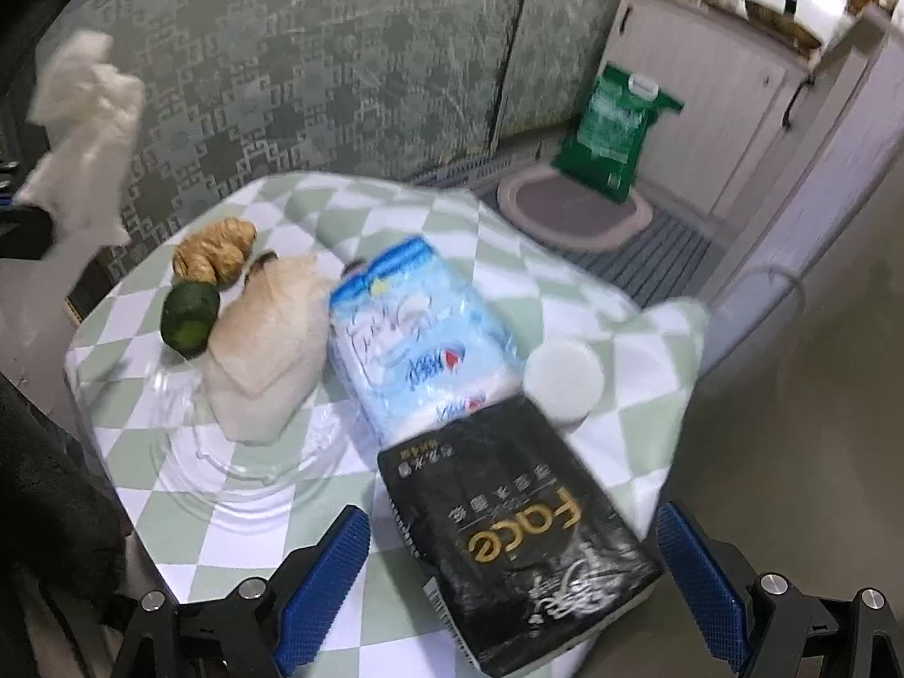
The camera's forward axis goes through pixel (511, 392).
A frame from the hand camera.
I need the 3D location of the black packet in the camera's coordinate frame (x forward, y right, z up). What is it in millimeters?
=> (95, 2, -37)
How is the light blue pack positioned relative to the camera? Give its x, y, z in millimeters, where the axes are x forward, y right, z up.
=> (127, -31, 16)
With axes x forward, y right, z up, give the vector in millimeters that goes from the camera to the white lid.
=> (142, 19, 8)
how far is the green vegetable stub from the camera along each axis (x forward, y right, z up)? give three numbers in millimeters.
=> (122, -134, 29)
